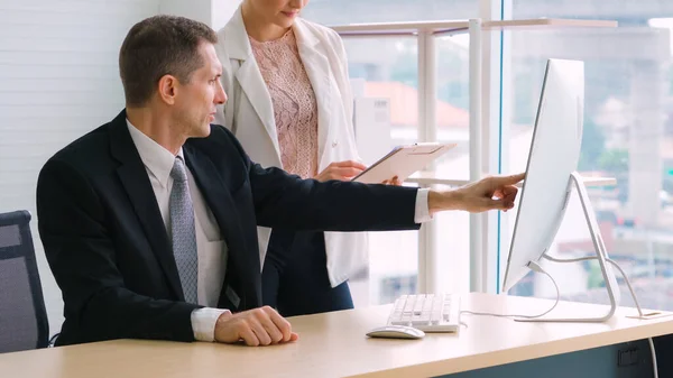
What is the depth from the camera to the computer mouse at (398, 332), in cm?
280.2
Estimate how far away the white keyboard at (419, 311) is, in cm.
294.0
